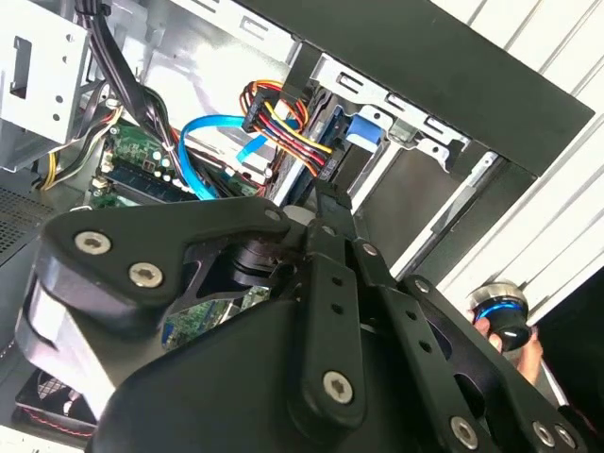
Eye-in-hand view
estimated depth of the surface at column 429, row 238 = 21.0cm
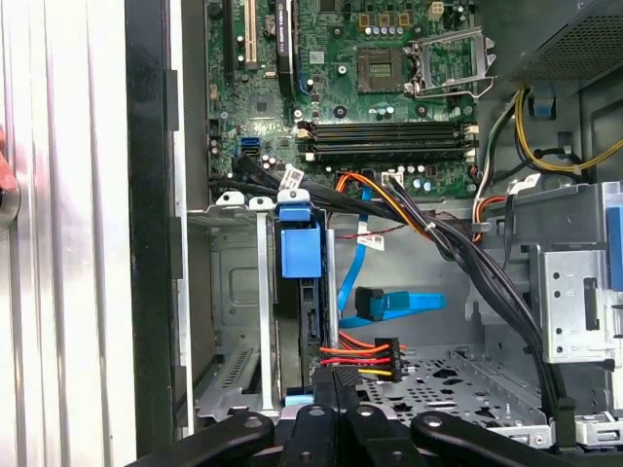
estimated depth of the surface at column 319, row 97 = 35.7cm
